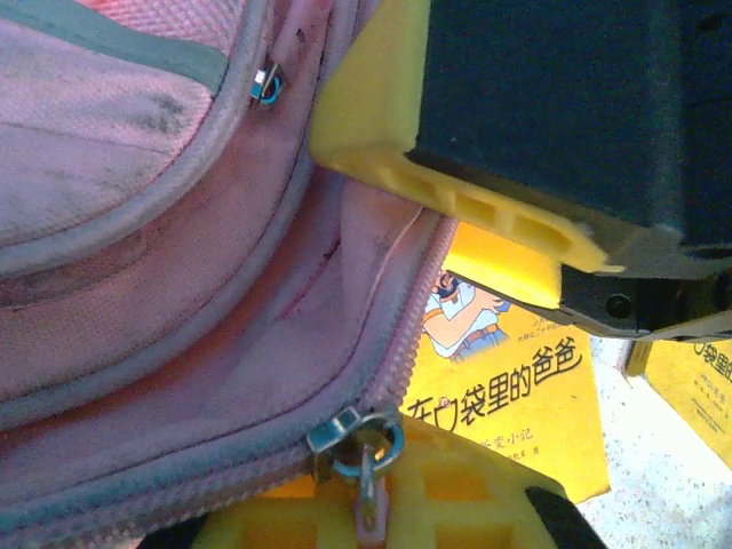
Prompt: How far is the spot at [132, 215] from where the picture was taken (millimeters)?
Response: 86 millimeters.

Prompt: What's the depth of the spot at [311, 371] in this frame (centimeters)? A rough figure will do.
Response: 7 centimeters.

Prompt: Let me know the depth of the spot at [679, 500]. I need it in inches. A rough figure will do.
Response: 12 inches.

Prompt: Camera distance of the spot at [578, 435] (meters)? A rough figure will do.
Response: 0.23 meters.

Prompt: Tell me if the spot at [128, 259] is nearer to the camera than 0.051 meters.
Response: No.

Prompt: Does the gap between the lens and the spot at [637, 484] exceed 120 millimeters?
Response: Yes.

